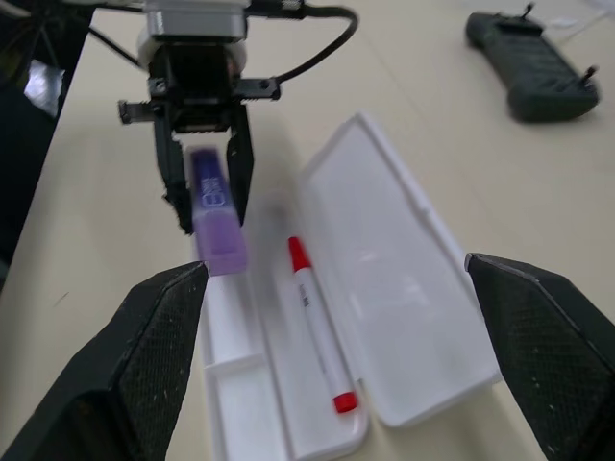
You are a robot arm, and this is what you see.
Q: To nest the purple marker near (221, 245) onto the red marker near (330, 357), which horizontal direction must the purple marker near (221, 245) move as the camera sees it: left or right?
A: Right.
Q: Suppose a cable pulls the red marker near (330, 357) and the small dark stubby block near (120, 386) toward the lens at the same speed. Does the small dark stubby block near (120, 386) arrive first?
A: Yes.
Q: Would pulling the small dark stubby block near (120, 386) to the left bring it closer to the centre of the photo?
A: No.
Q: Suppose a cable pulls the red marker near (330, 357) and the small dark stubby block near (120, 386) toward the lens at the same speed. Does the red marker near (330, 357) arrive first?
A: No.
